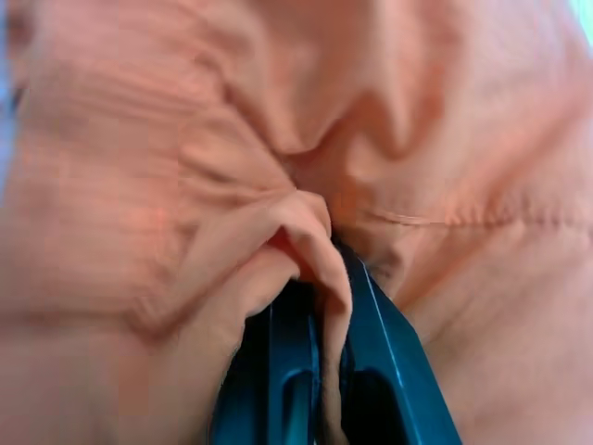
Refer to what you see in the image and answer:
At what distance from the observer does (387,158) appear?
0.077m

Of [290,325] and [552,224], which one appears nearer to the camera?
[290,325]

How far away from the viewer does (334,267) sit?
6.3cm

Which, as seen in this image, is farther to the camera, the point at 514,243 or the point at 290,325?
the point at 514,243

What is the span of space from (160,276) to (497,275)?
7.4 cm

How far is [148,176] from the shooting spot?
7.3 cm

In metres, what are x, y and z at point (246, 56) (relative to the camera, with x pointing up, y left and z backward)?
(0.036, 0.010, -0.078)

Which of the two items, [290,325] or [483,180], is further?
[483,180]

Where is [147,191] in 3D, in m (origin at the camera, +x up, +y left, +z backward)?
(0.006, 0.028, -0.072)

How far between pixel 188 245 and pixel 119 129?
26 millimetres

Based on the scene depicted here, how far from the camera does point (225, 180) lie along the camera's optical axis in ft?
0.259

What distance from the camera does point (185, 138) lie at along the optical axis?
7.5cm

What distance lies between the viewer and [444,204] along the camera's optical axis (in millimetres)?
82

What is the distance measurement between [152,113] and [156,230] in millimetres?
23

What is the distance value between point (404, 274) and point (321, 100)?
0.042 meters

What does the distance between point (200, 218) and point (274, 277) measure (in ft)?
0.073

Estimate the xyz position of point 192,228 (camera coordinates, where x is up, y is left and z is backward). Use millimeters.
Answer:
(-1, 20, -74)

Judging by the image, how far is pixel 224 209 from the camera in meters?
0.077

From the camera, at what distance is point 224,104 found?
3.07 inches

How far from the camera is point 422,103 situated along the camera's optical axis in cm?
7.6
